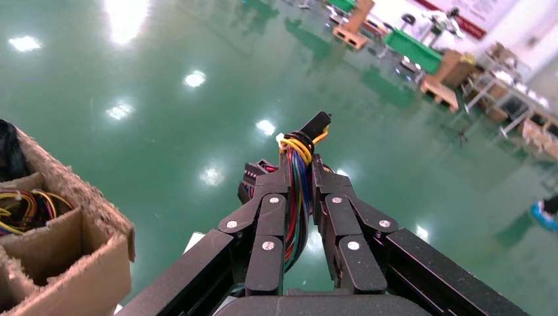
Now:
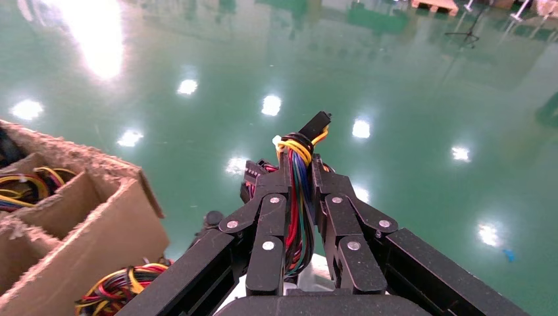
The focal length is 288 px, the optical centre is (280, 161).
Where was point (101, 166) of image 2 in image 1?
[98, 210]
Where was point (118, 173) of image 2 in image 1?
[110, 222]
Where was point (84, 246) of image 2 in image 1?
[56, 300]
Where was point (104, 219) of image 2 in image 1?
[84, 275]
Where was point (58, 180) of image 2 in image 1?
[52, 210]
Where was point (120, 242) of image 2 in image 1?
[88, 294]
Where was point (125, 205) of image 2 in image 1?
[107, 263]
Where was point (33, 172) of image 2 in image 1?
[31, 192]
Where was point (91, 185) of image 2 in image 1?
[80, 223]
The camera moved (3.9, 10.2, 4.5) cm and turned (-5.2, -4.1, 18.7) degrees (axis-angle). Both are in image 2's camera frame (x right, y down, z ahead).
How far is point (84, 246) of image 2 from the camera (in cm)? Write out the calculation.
Same point in image 1: (56, 300)
Lens distortion: small
With the camera's turn undone = (56, 300) rotated by (5.2, 4.1, -18.7) degrees = (143, 319)
Disparity in y = 319 - 246 = 73 px
Pixels from centre = 319 - 161 = 158 px
Depth = (focal length * move down - pixels from centre * move ahead) / disparity = (288 * 10.2 - 158 * 4.5) / 73 = (2937.6 - 711) / 73 = 2226.6 / 73 = 30.5 cm
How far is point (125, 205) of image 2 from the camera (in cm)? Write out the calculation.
Same point in image 1: (107, 263)
Lens distortion: small
With the camera's turn undone = (107, 263) rotated by (5.2, 4.1, -18.7) degrees = (173, 275)
Disparity in y = 275 - 205 = 70 px
Pixels from centre = 275 - 161 = 114 px
Depth = (focal length * move down - pixels from centre * move ahead) / disparity = (288 * 10.2 - 114 * 4.5) / 70 = (2937.6 - 513) / 70 = 2424.6 / 70 = 34.6 cm
